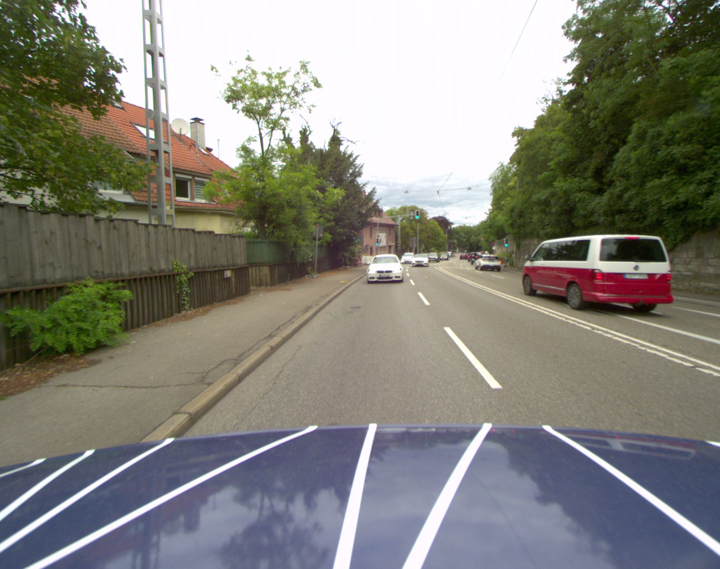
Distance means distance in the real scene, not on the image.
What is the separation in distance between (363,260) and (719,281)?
31358 millimetres

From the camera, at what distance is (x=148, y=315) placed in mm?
6812

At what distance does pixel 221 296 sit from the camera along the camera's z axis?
9654mm

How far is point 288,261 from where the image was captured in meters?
16.3

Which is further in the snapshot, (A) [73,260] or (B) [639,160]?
(B) [639,160]

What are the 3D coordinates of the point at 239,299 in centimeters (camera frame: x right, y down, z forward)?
(-372, 44, 1077)

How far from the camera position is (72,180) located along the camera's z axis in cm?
616

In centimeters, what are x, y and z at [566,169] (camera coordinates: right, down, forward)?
(1215, -677, 1892)

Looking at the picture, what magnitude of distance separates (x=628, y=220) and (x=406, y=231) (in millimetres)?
57514

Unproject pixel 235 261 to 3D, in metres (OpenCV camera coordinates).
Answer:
(-3.81, -0.75, 10.58)

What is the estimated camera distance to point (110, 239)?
581 centimetres

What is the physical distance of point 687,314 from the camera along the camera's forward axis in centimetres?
655

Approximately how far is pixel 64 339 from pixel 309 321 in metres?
4.44

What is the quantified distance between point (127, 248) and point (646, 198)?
16253 millimetres

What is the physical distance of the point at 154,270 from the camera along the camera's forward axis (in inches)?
274

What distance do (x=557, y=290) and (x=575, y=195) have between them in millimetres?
11497

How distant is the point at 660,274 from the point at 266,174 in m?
11.7

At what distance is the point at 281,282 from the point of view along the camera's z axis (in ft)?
48.4

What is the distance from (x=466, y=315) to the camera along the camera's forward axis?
9.36 m

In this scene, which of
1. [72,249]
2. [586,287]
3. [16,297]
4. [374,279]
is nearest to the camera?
[16,297]

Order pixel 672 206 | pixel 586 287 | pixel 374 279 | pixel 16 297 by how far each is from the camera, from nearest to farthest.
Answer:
pixel 16 297, pixel 586 287, pixel 672 206, pixel 374 279

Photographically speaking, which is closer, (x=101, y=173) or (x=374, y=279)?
(x=101, y=173)

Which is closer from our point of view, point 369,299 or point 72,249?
point 72,249
